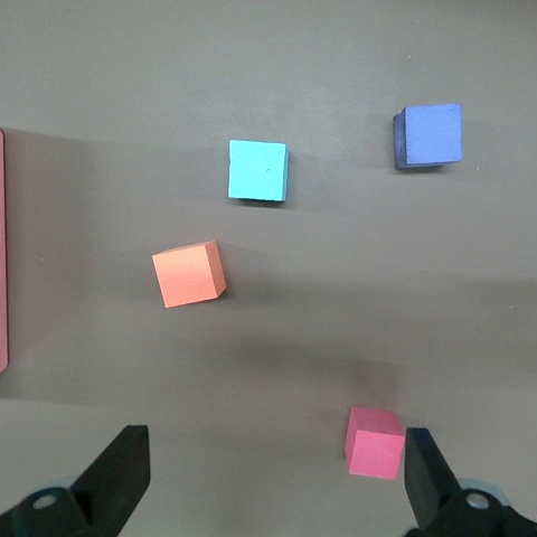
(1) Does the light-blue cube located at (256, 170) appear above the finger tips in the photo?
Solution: Yes
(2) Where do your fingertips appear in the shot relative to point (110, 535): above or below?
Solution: Above
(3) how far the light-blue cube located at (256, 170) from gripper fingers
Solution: Roughly 33.8 cm
